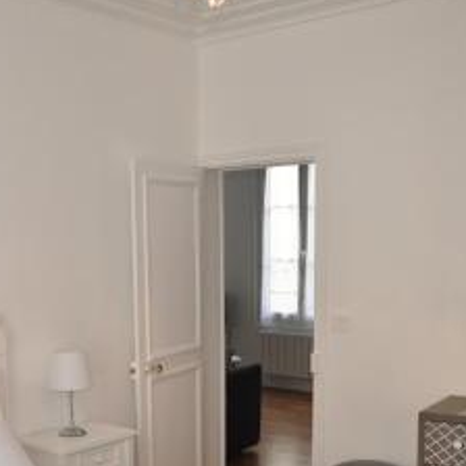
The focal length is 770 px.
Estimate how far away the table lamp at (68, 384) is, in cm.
349.0
